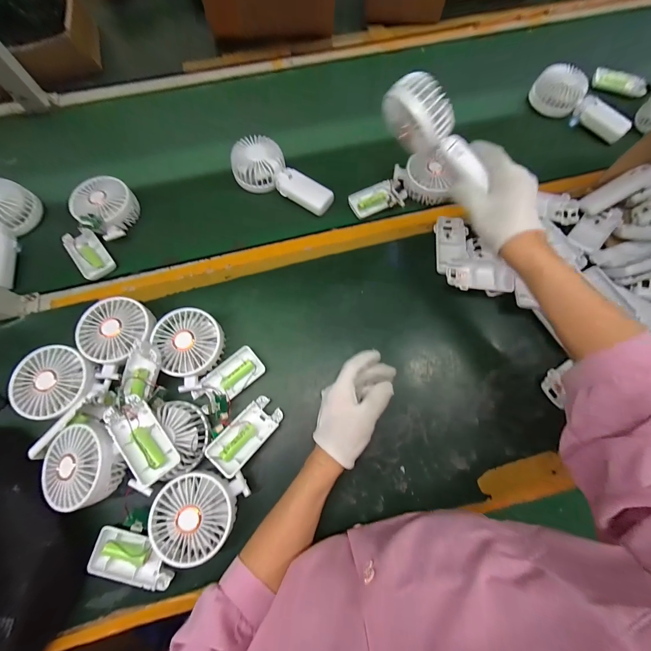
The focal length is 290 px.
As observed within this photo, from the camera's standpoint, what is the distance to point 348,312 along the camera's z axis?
42.6 centimetres

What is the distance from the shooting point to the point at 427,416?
38.5 centimetres

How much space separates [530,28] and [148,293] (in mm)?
958

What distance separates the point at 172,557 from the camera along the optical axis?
0.983 ft

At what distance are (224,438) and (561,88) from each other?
825 mm

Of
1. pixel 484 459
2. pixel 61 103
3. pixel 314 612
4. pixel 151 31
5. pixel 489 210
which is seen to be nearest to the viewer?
pixel 314 612

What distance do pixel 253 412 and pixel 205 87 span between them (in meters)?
0.592

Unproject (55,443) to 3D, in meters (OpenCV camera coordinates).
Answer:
(-0.309, 0.135, 0.328)

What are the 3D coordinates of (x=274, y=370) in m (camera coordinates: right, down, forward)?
(-0.071, 0.063, 0.399)

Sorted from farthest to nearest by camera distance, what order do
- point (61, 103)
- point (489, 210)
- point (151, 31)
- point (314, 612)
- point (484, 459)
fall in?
point (151, 31) → point (61, 103) → point (484, 459) → point (489, 210) → point (314, 612)

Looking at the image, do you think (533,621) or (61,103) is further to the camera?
(61,103)

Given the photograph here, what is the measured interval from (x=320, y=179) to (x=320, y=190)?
3.9 centimetres

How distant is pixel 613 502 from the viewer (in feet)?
0.788

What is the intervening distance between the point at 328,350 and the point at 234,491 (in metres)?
0.207

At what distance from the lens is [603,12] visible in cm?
63.0

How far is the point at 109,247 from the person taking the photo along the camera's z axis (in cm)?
45.4

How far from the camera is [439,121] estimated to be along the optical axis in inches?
13.10

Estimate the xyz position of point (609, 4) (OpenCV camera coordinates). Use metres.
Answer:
(0.629, -0.710, 0.634)

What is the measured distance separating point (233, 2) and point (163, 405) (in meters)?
0.756

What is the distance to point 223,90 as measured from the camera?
21.29 inches

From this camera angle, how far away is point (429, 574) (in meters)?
0.236

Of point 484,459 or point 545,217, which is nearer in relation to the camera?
point 484,459

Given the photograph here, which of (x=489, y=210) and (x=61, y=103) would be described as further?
(x=61, y=103)
